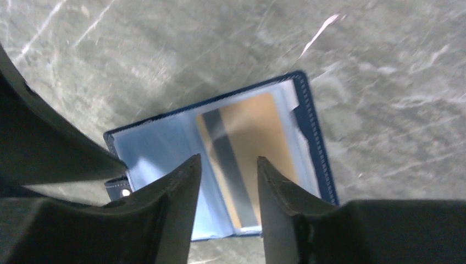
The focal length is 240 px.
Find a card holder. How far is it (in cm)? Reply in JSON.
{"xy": [256, 122], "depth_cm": 15.7}
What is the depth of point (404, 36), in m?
0.122
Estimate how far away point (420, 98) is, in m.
0.127
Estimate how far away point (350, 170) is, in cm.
14.6
